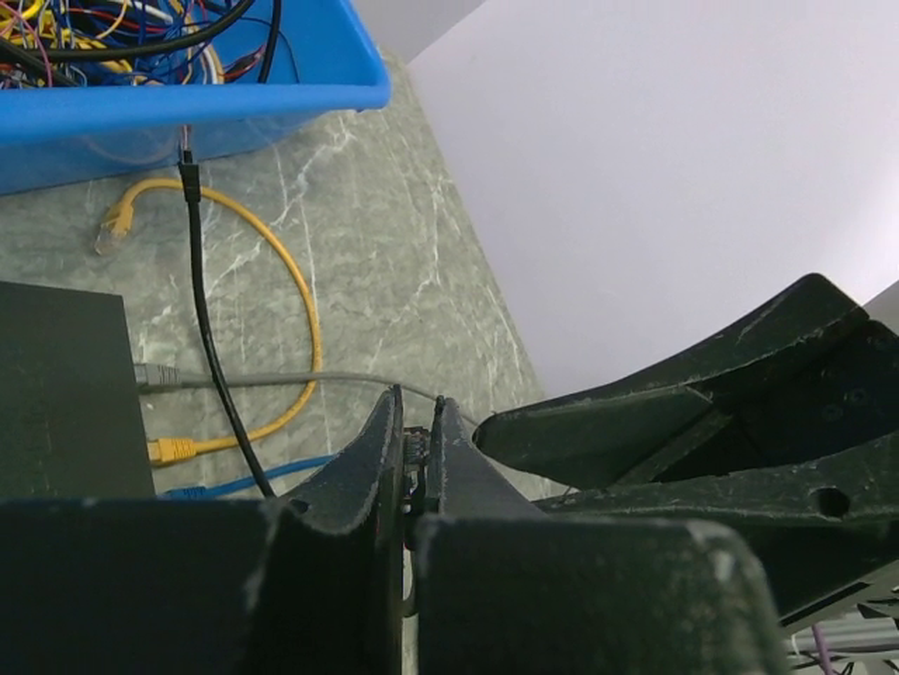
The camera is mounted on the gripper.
For alignment with the blue bin located at (61, 134), what lateral step should the arm take? Roughly is fine. Use a full sentence.
=> Laterally, the blue bin located at (61, 134) lies away from the gripper tips by 14cm to the left.
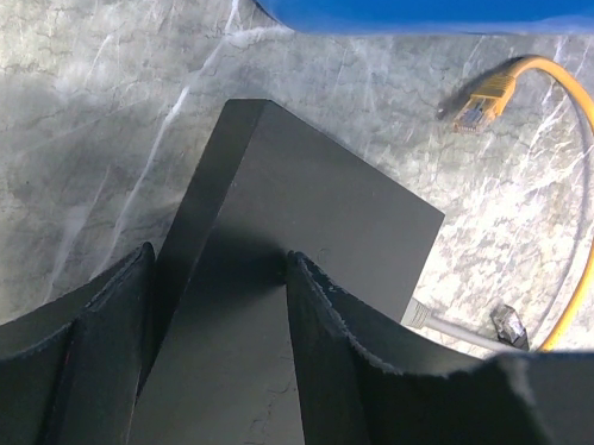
For alignment with the yellow plug located at (486, 102), what lateral step should the arm take? Roughly is fine. Use a full sentence.
=> Laterally, the yellow plug located at (486, 102) lies away from the gripper tips by 12cm to the right.
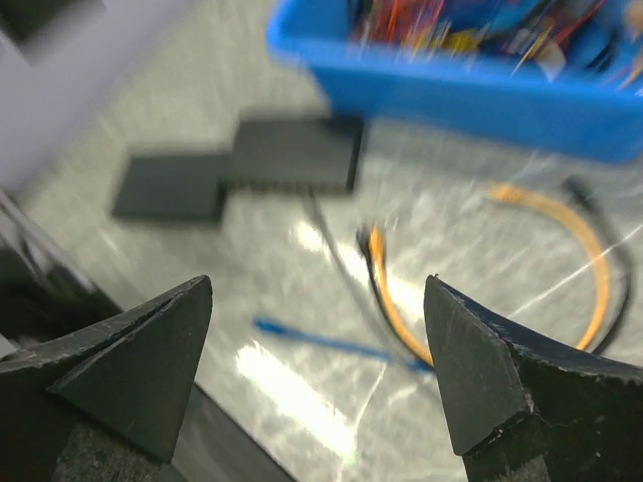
For alignment with the blue bin located at (577, 114), what lateral step should the arm take? Roughly is fine. Use a full sentence.
=> Laterally, the blue bin located at (577, 114) lies away from the gripper tips by 20cm to the right.
